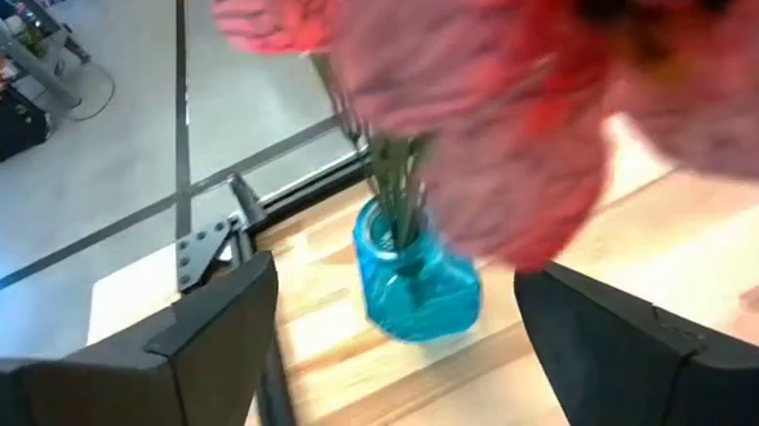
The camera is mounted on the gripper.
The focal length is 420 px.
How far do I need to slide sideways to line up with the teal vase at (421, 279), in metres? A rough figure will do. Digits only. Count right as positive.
0.02
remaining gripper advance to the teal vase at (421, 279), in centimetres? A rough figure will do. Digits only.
10
